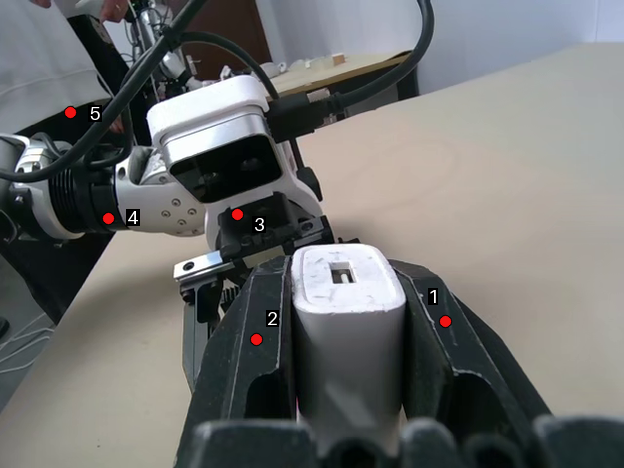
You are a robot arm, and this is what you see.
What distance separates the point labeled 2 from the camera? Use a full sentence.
The camera is separated from the point labeled 2 by 0.061 meters.
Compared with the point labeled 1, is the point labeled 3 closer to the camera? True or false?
false
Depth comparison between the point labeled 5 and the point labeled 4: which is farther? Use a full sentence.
Given the point labeled 5 and the point labeled 4, the farther one from the lens is the point labeled 5.
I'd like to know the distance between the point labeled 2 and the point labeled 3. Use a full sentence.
The actual distance between the point labeled 2 and the point labeled 3 is close to 0.121 meters.
